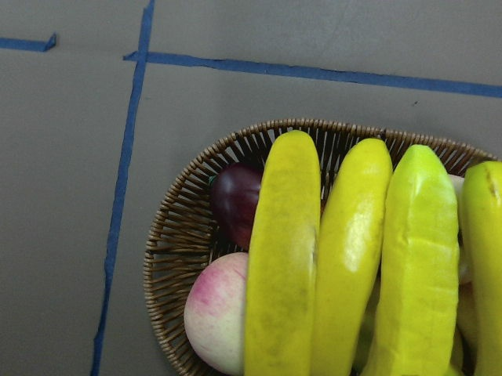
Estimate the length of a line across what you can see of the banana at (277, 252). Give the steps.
Actual size ≈ 3.6 cm
Endpoints: (249, 251), (314, 255)
Size in the image = √((314 − 249)² + (255 − 251)²) = 65 px
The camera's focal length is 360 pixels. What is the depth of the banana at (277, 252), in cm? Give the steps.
Distance = focal length × actual size / size in the image = 360 × 3.6 / 65 = 19.9 cm
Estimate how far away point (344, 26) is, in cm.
31.3
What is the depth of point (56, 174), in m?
0.33
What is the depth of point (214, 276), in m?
0.24
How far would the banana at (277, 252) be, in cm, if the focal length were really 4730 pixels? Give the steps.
Distance = focal length × actual size / size in the image = 4730 × 3.6 / 65 = 262.0 cm
